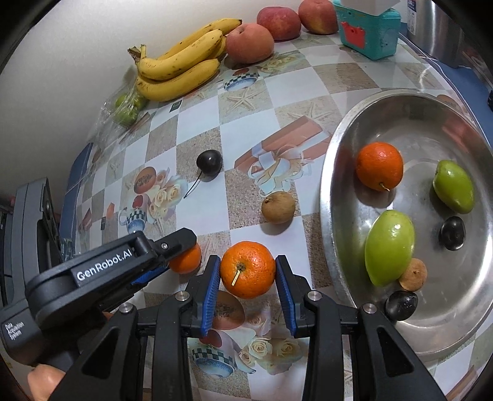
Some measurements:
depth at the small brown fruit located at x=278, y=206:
5.5 inches.
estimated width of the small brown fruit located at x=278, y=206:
1.0 inches.
